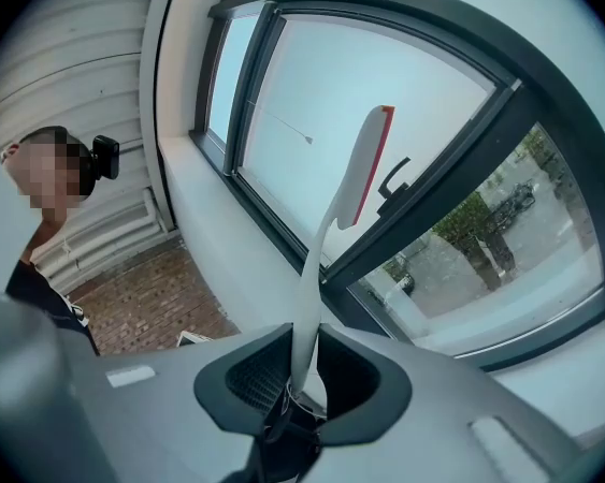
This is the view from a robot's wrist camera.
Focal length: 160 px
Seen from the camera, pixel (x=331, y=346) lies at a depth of 8.2 centimetres.
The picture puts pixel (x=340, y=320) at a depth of 65.9 centimetres.
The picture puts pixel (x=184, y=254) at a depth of 172.0 centimetres.
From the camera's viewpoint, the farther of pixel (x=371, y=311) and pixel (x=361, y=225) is pixel (x=371, y=311).
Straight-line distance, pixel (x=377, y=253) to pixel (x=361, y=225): 11.6 centimetres.
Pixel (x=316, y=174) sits 60.1 centimetres from the camera.
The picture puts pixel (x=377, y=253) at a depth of 48.8 centimetres.
